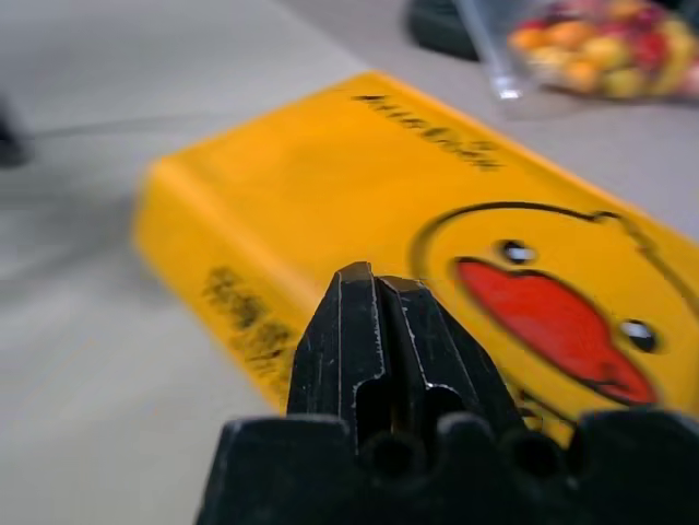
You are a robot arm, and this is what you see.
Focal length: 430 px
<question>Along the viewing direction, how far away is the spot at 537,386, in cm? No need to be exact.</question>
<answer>12 centimeters</answer>
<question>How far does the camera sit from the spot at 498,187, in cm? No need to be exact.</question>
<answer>17 centimeters</answer>
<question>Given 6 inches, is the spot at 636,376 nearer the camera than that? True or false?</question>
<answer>True</answer>
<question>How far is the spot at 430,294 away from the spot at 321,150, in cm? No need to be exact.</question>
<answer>11 centimeters</answer>
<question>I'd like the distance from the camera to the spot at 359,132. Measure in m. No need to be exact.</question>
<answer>0.19 meters</answer>
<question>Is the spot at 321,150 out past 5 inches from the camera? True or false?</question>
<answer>True</answer>
